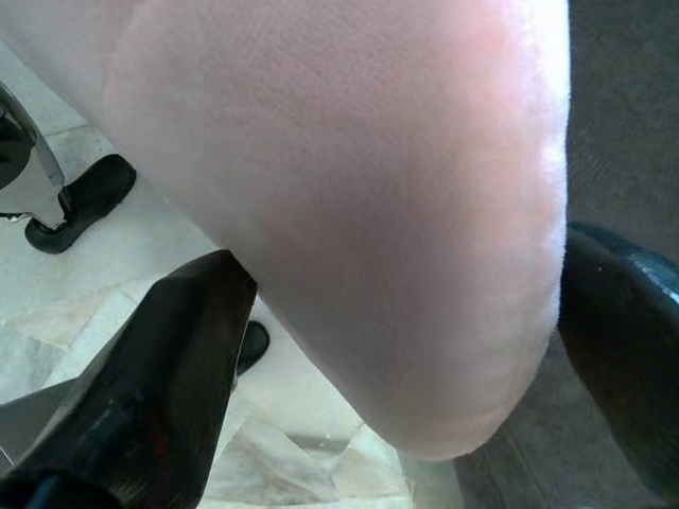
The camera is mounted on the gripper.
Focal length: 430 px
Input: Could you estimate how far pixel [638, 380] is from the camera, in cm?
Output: Pixel [638, 380] sits about 6.6 cm away.
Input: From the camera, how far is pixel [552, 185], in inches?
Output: Looks like 2.6 in.
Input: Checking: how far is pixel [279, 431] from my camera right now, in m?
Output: That's 0.659 m.
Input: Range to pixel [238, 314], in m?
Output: Its depth is about 0.077 m.
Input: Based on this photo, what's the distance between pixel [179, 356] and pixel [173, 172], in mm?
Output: Roughly 32 mm in a straight line.
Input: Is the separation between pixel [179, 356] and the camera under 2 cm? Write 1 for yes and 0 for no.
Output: 0
